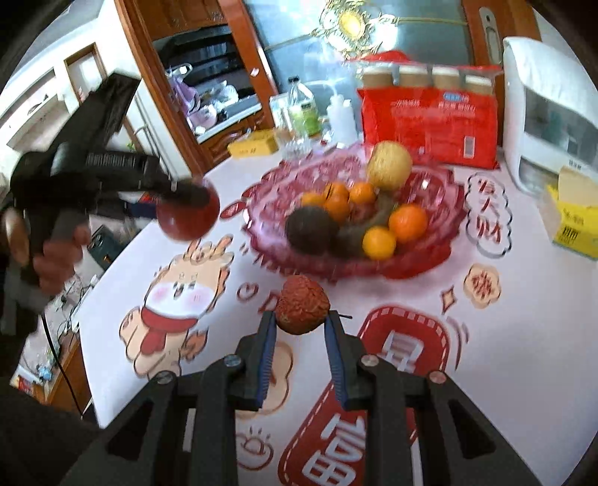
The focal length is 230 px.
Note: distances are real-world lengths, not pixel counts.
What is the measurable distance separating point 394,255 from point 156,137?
5.409 ft

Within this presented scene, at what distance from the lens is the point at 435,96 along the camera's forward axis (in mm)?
271

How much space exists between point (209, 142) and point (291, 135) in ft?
3.619

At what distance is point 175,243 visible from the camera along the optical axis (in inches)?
16.87

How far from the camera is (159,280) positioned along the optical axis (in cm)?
36.0

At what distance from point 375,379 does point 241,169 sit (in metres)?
0.622

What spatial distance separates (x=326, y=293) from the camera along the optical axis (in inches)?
10.01

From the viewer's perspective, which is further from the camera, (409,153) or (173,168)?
(173,168)

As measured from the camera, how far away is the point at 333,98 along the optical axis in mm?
440

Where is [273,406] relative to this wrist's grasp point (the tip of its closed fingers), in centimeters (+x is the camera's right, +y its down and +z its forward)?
(-2.6, 10.4, 5.3)

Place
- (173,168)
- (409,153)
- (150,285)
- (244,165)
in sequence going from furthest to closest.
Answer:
(173,168) > (244,165) > (150,285) > (409,153)

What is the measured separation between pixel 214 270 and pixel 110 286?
34.8cm

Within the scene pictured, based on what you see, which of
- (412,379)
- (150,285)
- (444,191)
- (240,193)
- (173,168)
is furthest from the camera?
(173,168)

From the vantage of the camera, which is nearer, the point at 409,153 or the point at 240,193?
the point at 409,153

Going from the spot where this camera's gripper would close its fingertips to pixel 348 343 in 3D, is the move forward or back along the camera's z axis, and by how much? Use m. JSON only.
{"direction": "back", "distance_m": 0.042}

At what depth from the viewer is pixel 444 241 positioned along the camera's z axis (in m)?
0.172

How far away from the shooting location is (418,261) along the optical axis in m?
0.168

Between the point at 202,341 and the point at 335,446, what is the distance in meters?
0.196

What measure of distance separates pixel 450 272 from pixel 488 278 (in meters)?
0.051

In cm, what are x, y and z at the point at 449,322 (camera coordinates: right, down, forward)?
(14.9, 6.4, 18.6)

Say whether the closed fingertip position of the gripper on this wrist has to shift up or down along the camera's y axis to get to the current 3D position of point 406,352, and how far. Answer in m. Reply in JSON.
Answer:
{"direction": "down", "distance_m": 0.052}

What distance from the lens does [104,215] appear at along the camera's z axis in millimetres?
166

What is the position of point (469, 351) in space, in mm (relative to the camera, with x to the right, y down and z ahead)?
(161, 89, 159)

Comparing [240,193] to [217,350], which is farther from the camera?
[240,193]

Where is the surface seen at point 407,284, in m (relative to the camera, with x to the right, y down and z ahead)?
(0.118, 0.029, 0.231)

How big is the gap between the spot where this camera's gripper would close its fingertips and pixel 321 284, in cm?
13.7

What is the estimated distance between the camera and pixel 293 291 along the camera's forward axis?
0.385 ft
